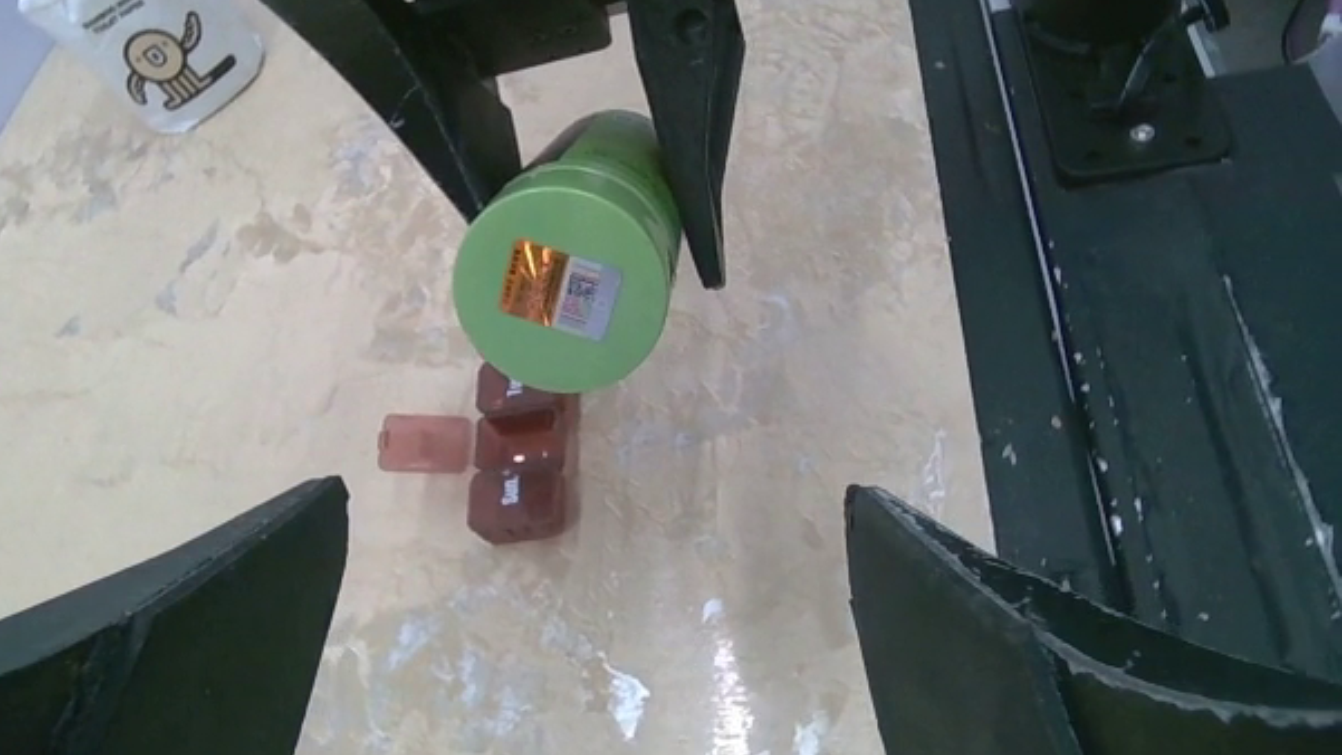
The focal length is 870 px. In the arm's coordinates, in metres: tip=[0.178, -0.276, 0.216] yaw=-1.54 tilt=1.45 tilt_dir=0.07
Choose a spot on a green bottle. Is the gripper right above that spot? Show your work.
Green bottle: at (566, 271)
Spot straight below the gripper: (795, 742)
Gap right in the image ≈ -0.010 m
Gap up in the image ≈ 0.062 m
Image right, in the arm's axes = (cos(yaw), sin(yaw)) = (cos(-1.54), sin(-1.54)) = (0.031, -1.000)
Image up, in the arm's axes = (-sin(yaw), cos(yaw)) = (1.000, 0.031)
Move = gap right × image right + gap up × image up = -0.010 × (0.031, -1.000) + 0.062 × (1.000, 0.031) = (0.062, 0.012) m
New position = tip + move = (0.178, -0.276) + (0.062, 0.012) = (0.240, -0.264) m
Length of the move = √(0.062² + 0.012²) = 0.063 m
Lined up (within 0.02 m)? 0.063 ≥ 0.02, so no
